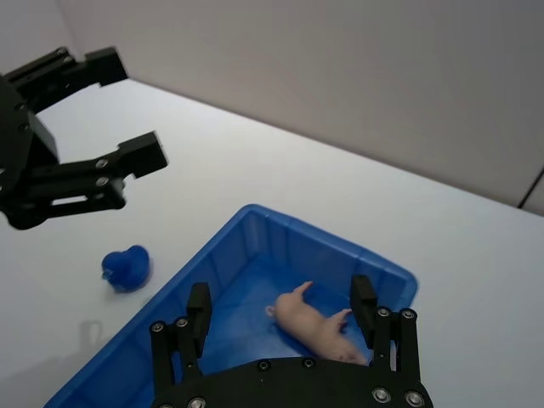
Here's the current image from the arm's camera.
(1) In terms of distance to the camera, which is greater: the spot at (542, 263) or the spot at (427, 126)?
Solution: spot at (427, 126)
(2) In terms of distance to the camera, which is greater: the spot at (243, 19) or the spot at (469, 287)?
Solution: spot at (243, 19)
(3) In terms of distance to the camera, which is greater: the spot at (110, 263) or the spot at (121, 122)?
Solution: spot at (121, 122)
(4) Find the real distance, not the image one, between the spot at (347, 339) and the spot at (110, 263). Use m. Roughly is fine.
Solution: 0.24
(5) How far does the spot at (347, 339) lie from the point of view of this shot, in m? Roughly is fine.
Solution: 0.30
